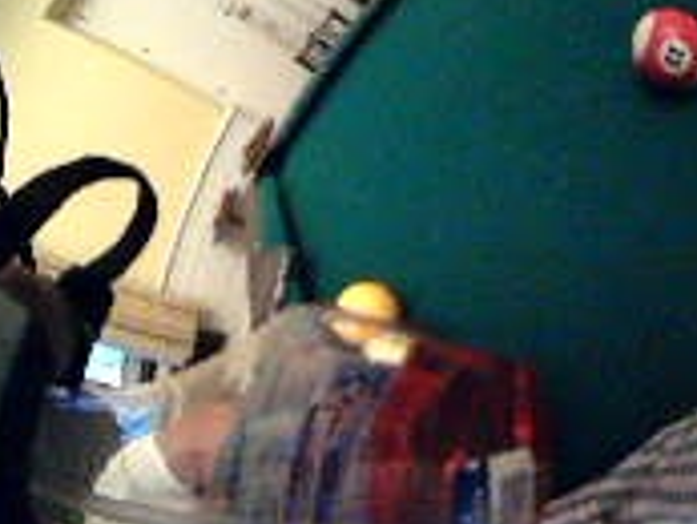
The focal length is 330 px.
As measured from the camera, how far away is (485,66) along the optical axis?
30.5 centimetres

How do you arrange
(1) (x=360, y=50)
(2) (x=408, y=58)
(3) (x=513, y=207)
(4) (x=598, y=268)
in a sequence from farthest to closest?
1. (1) (x=360, y=50)
2. (2) (x=408, y=58)
3. (3) (x=513, y=207)
4. (4) (x=598, y=268)

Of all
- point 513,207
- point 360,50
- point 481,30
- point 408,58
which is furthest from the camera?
point 360,50

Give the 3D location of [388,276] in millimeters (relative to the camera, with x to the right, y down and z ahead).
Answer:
(40, 14, 326)

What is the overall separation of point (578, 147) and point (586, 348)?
14.7 centimetres

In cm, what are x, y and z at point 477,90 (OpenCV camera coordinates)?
(13.8, -18.4, 30.4)

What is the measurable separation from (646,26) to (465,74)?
23.3 centimetres

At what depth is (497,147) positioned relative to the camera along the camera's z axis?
0.858 feet

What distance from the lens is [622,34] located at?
0.530 ft

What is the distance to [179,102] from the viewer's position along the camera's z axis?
233.8cm

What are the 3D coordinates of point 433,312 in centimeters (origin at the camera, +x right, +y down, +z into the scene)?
(6.9, 4.3, 26.7)

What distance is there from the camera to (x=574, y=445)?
14.2cm

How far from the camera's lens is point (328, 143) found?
0.578 m

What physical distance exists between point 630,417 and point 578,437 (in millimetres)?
33

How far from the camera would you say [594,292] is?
164 mm

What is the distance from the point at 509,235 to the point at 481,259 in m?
0.029

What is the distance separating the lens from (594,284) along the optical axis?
0.166 meters

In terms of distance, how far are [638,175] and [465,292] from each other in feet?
0.510

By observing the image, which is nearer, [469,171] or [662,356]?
[662,356]

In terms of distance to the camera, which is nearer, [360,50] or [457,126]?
[457,126]

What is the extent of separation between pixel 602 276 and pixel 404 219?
0.675 feet

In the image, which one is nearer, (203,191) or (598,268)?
(598,268)

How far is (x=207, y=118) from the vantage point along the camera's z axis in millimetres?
2417
